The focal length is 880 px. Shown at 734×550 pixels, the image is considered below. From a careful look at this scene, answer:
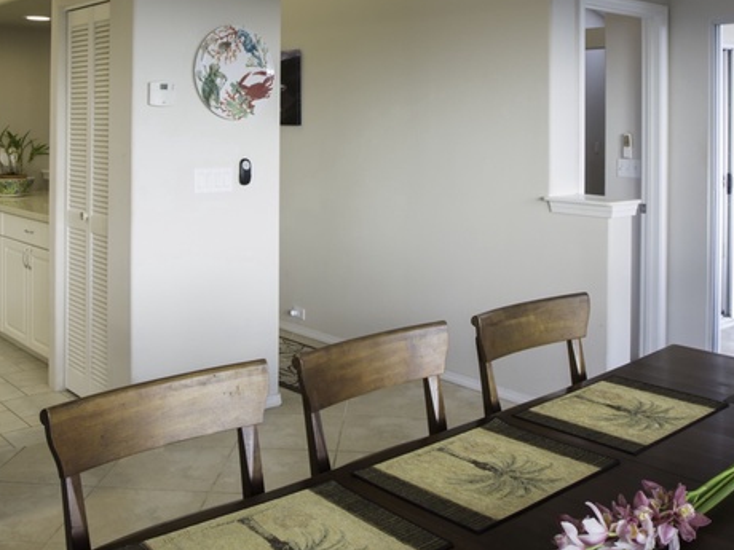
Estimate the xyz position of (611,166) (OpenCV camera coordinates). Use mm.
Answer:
(1440, -640, 5105)

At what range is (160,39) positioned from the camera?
3.86 metres

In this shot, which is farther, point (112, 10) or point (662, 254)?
point (662, 254)

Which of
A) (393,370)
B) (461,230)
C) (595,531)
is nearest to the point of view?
(595,531)

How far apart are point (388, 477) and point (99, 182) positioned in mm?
3007

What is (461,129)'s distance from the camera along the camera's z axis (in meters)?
4.61

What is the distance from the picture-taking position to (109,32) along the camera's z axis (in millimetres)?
4016

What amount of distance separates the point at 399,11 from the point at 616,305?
6.85ft

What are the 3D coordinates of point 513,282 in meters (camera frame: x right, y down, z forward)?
(0.74, 0.04, 4.43)

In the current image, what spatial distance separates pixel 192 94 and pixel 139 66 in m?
0.28

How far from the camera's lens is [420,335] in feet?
6.61

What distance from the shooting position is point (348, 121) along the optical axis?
5.36 meters

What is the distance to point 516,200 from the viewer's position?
14.3 ft

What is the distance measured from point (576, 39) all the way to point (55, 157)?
2690 mm

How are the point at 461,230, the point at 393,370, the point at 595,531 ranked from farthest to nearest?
the point at 461,230 > the point at 393,370 > the point at 595,531

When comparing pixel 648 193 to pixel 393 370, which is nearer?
pixel 393 370

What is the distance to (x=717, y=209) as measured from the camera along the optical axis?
455 cm

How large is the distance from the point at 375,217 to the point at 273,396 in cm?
129

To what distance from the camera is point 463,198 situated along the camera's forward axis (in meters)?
4.65

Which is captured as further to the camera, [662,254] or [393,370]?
[662,254]

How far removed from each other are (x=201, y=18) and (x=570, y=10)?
1730 millimetres

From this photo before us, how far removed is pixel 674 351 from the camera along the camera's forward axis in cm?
240

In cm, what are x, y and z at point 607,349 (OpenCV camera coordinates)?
(110, 34, 403)
